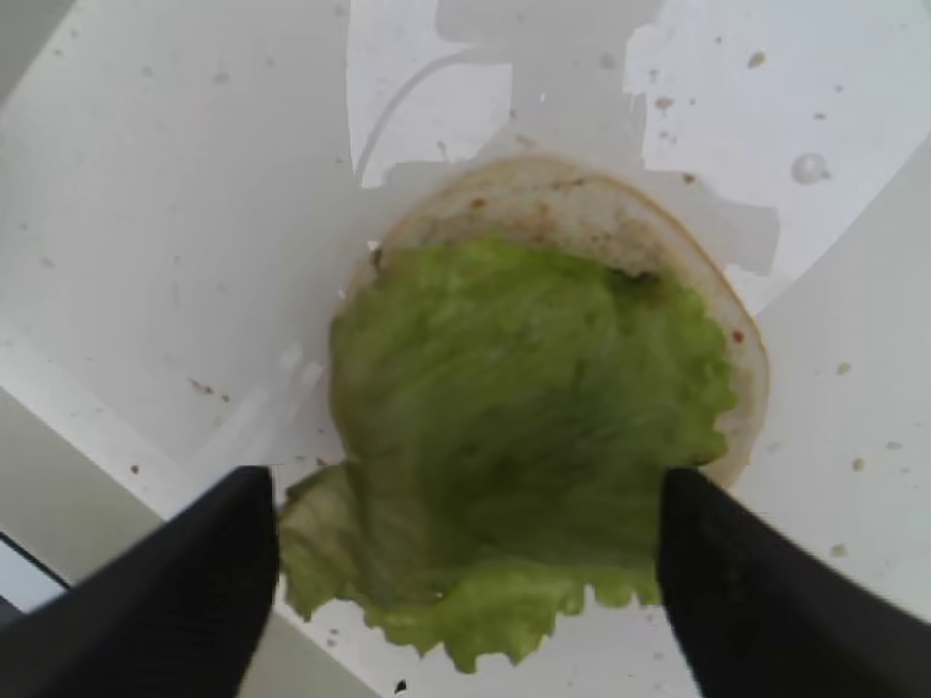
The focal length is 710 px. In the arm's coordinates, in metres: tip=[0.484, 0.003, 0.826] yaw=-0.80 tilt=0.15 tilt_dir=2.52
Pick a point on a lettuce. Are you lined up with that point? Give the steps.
Lettuce: at (511, 466)
Spot straight below the gripper: (473, 500)
Error right in the image ≈ 0.006 m
Error up in the image ≈ 0.006 m
Image right, in the arm's axes = (cos(yaw), sin(yaw)) = (cos(-0.80), sin(-0.80)) = (0.697, -0.717)
Image up, in the arm's axes = (-sin(yaw), cos(yaw)) = (0.717, 0.697)
Move = error right * image right + error up * image up = 0.006 * (0.697, -0.717) + 0.006 * (0.717, 0.697) = (0.008, 0.000) m
Target = tip + move = (0.484, 0.003) + (0.008, 0.000) = (0.492, 0.003) m
Distance to move = sqrt(0.008^2 + 0.000^2) = 0.008 m
Lined up (within 0.02 m)? 0.008 < 0.02, so yes
